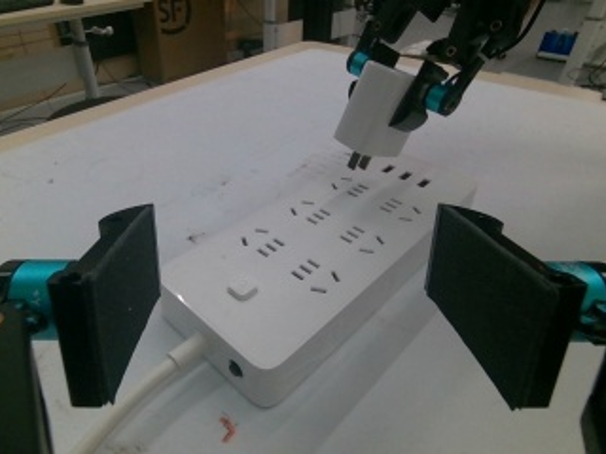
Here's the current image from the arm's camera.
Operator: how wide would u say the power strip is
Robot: 8.8 cm.
